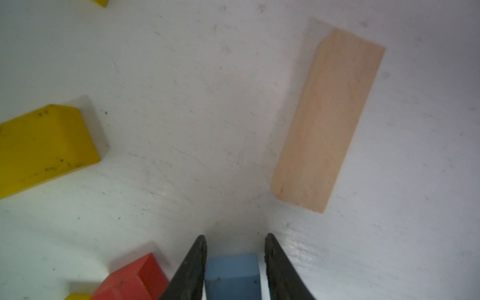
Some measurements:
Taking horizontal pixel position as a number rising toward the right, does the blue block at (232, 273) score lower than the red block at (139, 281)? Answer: no
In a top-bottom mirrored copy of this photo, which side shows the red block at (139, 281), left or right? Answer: left
